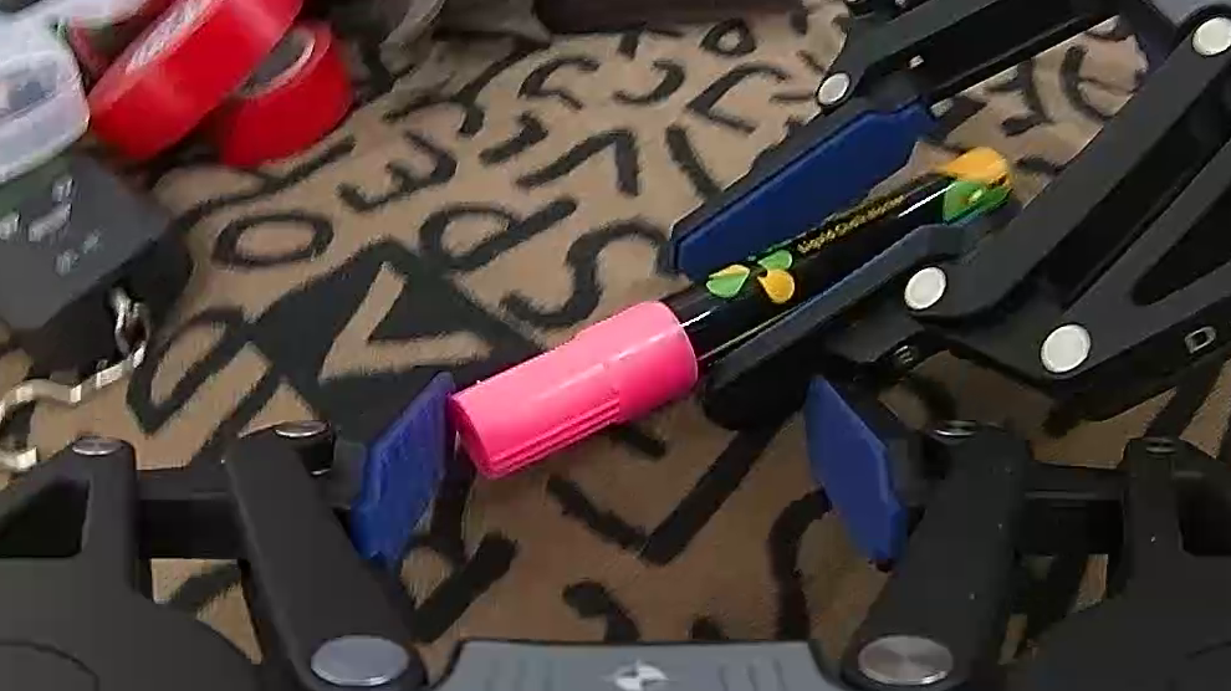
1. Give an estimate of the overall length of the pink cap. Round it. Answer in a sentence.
It comes to about 4 cm.
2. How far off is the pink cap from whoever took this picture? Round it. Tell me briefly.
15 cm.
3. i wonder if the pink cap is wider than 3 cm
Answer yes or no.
No
